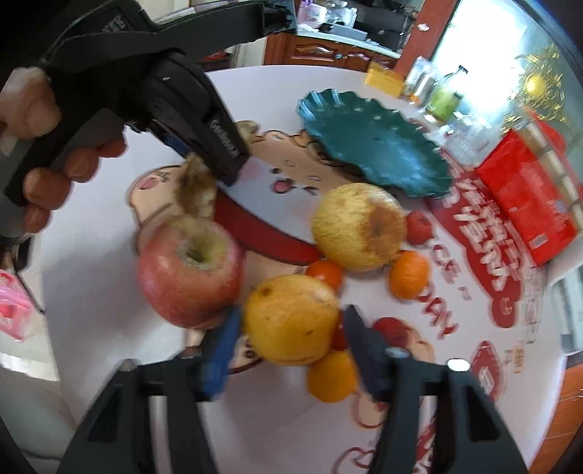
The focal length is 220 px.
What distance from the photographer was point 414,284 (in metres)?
0.151

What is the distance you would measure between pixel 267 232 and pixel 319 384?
0.121 metres

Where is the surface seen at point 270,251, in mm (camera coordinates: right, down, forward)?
(-18, 0, 175)

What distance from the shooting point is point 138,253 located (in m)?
0.152

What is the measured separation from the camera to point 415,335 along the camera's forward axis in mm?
163

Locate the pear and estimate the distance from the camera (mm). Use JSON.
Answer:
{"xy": [359, 226], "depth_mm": 135}

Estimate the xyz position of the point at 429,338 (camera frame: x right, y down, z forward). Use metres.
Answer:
(0.125, 0.080, 0.164)

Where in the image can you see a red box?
(528, 212)

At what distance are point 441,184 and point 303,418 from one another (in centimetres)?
30.4

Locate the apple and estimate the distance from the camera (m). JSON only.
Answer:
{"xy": [190, 270], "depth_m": 0.100}

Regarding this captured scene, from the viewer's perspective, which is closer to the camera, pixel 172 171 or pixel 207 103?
pixel 207 103

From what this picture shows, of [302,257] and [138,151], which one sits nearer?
[302,257]

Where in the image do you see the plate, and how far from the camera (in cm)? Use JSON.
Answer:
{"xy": [375, 146], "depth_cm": 26.5}

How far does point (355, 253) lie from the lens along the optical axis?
14.2cm

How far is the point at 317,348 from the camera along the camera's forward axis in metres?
0.106

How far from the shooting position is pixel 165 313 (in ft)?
0.345

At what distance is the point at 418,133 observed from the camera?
29.7cm

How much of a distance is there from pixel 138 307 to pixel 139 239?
60mm

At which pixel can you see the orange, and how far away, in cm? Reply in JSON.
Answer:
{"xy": [292, 319], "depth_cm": 10.3}

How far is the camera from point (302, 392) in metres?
0.131

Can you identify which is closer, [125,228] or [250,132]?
[125,228]

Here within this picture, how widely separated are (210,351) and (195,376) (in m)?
0.013
